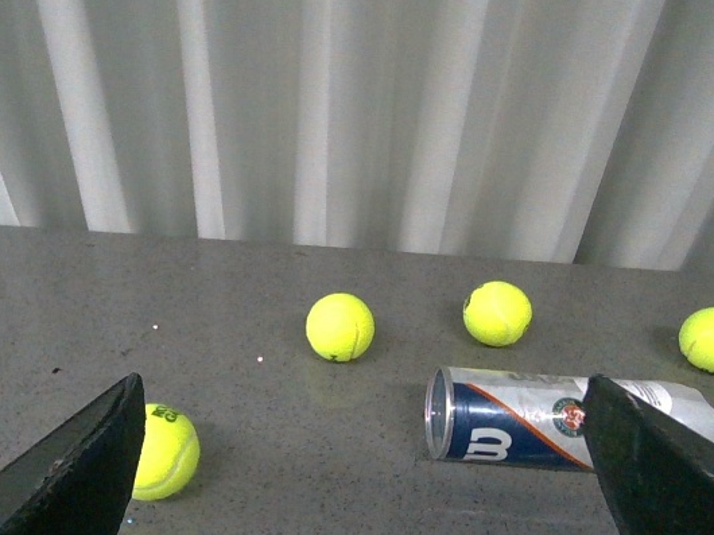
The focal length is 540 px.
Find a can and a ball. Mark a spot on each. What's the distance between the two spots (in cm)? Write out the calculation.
Can: pixel (487, 415), depth ~ 38.7 cm
Ball: pixel (710, 332), depth ~ 53.2 cm
Difference in the image plane ~ 27.7 cm
Depth difference = 53.2 - 38.7 = 14.5 cm
Straight-line distance = sqrt(difference in the image plane**2 + depth difference**2) = sqrt(27.7**2 + 14.5**2) = 31.3 cm
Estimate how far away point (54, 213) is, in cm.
77.1
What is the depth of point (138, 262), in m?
0.68
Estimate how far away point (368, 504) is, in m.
0.40
